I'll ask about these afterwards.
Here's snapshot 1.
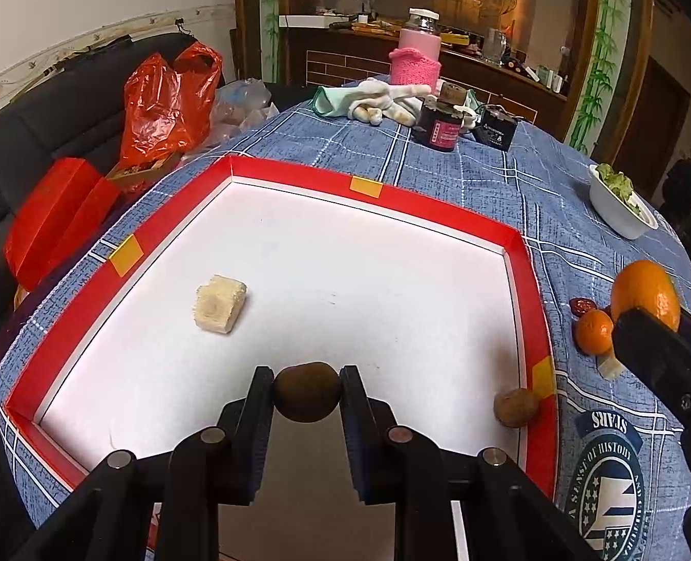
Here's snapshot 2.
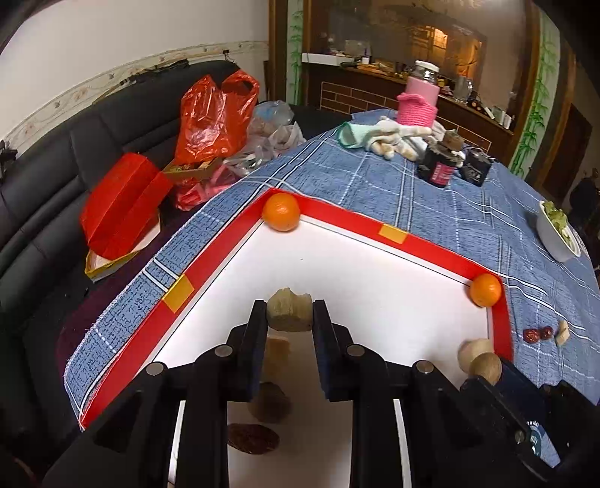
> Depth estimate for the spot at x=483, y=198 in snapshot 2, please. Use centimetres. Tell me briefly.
Estimated at 29 cm.
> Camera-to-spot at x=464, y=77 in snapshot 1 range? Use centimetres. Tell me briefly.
Roughly 95 cm from the viewpoint.
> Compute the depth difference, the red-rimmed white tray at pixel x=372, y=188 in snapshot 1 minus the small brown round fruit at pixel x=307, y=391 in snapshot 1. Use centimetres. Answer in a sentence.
It's 14 cm deeper.
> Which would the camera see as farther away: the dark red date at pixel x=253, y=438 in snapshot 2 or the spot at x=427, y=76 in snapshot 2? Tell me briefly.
The spot at x=427, y=76 in snapshot 2, I'd say.
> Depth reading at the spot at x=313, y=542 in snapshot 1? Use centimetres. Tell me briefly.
Approximately 10 cm.
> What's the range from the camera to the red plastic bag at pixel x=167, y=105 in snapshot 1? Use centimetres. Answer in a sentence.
The red plastic bag at pixel x=167, y=105 in snapshot 1 sits about 62 cm away.
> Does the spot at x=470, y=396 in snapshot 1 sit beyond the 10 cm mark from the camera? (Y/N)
Y
